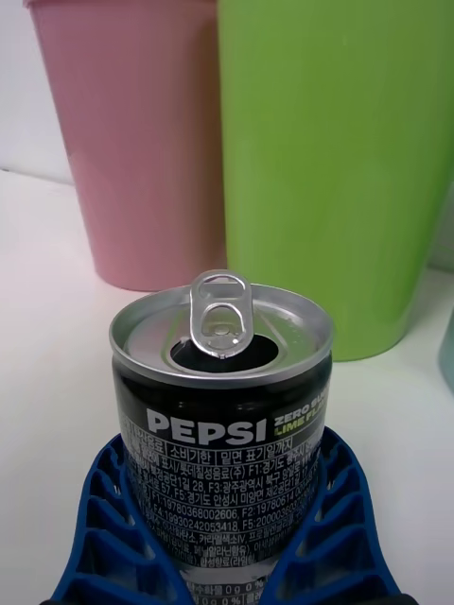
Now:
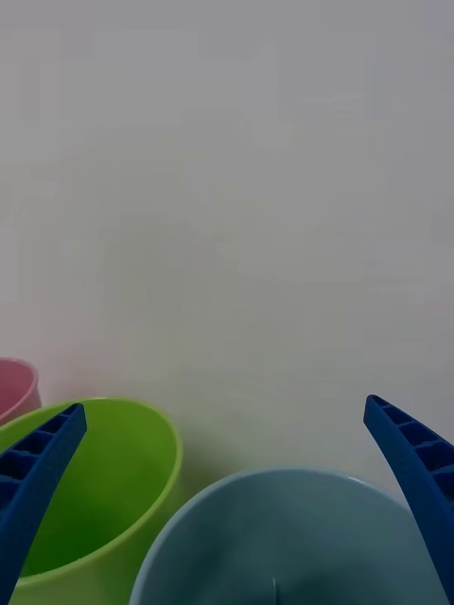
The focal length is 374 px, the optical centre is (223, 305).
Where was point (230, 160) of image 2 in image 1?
out of view
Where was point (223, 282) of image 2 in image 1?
out of view
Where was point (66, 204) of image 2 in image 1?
out of view
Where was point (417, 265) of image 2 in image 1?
out of view
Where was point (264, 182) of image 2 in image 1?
out of view
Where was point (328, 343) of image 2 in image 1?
out of view
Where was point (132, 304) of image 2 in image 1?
out of view
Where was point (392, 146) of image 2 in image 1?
out of view
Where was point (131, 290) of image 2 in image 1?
out of view
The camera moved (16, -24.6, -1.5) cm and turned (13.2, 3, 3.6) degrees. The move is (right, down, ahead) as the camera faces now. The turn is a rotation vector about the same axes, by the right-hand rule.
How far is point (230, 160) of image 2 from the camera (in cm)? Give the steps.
Match in image 1: out of view, so can't triangulate
Depth by eye ≈ 28.9 cm
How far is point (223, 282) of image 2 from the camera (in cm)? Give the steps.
Match in image 1: out of view, so can't triangulate
Depth by eye ≈ 32.0 cm
